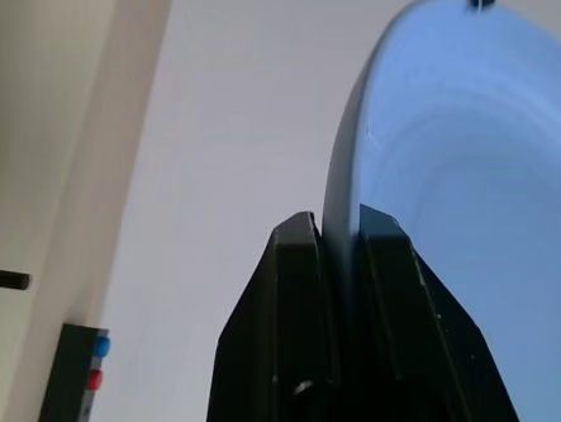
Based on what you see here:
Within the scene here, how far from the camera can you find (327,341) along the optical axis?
6.3 cm

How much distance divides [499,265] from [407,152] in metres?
0.043

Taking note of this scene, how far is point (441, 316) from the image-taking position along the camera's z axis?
0.068 meters

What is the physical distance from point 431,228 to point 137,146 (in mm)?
674

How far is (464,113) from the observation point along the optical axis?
0.534 feet

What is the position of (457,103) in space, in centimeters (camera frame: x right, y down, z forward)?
(5.8, -3.5, 16.1)

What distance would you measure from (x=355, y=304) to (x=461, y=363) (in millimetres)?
16

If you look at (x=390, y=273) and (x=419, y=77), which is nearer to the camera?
(x=390, y=273)

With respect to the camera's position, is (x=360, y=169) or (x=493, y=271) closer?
(x=360, y=169)

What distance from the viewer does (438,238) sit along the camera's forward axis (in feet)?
0.445

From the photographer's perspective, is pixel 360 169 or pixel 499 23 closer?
pixel 360 169

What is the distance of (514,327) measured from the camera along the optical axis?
0.442 ft

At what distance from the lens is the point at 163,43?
75.9 cm

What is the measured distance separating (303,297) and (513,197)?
0.402 feet

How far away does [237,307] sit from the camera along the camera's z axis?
7.0cm

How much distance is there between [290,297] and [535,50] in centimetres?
15.9

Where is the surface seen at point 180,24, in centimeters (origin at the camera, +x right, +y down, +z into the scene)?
(-15.6, -29.0, 75.8)

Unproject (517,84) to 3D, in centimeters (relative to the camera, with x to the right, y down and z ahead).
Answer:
(8.7, -4.7, 18.1)

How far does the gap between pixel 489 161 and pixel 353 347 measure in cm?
11.6

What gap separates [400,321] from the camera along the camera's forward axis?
0.216 feet

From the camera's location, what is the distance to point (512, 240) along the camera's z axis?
6.05 inches
